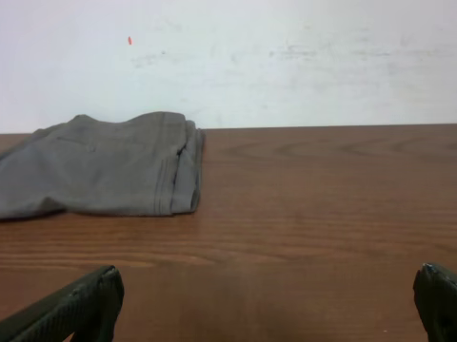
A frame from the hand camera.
Along the tool axis, the grey cloth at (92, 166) sits beyond the tool tip by 12.1 inches.
With respect to the gripper tips, the lateral displacement of the grey cloth is 9.5 inches left.
